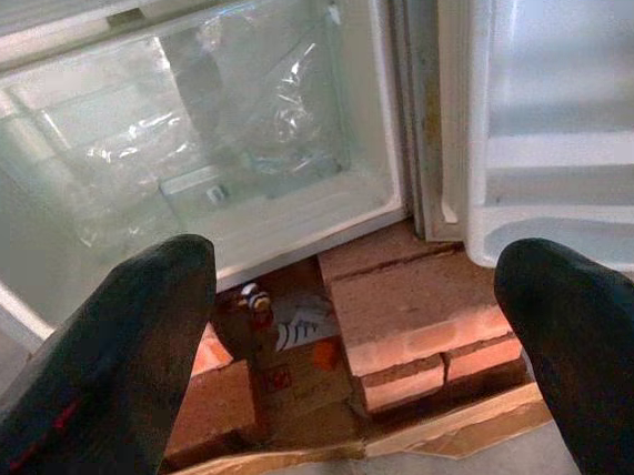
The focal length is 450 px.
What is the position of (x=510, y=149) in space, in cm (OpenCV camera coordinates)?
(12.7, -5.8, 29.1)

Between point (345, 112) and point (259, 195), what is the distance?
140 mm

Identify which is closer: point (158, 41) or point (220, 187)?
point (158, 41)

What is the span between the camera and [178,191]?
0.528 metres

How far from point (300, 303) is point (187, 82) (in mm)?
387

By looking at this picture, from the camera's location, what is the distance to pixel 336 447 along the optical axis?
20.23 inches

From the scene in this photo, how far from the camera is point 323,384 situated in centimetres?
61.0

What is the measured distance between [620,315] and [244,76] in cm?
44.6

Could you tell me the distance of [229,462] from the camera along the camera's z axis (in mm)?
512

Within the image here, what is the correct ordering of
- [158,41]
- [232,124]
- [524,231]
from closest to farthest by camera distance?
[524,231] < [158,41] < [232,124]

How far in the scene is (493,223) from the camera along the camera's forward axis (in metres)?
0.331

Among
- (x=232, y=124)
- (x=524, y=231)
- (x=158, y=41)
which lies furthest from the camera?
(x=232, y=124)

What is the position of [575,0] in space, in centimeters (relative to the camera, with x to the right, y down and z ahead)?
(17.2, -15.8, 29.2)

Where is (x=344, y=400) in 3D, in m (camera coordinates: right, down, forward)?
(0.036, 0.208, 0.583)

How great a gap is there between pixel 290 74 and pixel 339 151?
0.114 meters

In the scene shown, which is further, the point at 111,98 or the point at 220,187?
the point at 220,187

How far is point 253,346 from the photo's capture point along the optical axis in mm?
679

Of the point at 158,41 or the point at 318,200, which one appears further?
the point at 318,200

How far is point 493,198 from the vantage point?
31.7 centimetres

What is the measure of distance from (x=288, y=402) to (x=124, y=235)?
295 millimetres

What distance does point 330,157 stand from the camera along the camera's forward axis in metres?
0.547

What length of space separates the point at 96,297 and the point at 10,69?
42.1 cm

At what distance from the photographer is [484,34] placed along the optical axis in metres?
0.243
